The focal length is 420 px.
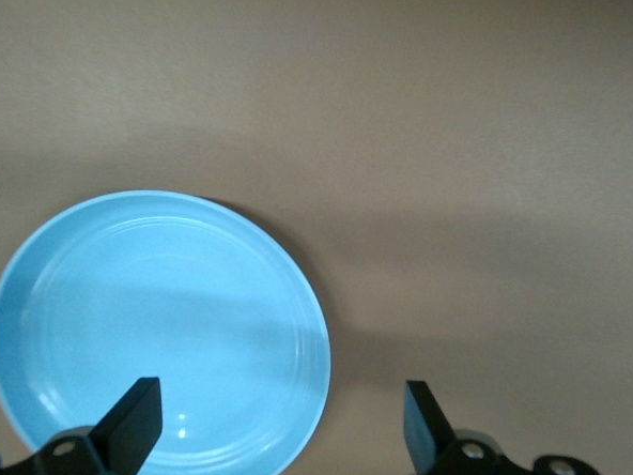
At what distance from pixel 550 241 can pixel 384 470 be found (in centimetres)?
18.3

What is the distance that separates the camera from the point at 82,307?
0.251m

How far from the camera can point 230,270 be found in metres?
0.246

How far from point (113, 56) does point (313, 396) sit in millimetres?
230

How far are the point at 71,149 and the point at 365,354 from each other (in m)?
0.218

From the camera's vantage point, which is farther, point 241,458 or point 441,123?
point 241,458

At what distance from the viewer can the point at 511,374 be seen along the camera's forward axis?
26.3cm

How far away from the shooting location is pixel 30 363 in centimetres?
25.0

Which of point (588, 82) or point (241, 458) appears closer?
point (588, 82)

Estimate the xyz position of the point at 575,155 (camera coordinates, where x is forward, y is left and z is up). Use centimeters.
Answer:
(24.0, -15.1, 4.8)

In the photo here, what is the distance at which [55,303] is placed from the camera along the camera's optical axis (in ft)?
0.810

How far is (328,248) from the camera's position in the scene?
25.1 centimetres

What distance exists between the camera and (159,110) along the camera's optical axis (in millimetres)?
238

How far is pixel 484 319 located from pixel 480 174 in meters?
0.089

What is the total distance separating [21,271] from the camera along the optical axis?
0.235 metres

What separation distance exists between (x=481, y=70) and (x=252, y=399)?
0.785 feet

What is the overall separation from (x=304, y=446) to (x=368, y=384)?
0.055 m

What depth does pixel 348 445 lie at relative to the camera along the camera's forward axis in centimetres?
27.3

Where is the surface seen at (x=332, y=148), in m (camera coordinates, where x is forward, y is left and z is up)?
(0.241, -0.009, 0.052)

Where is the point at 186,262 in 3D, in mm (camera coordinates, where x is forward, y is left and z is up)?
(246, 78, -15)
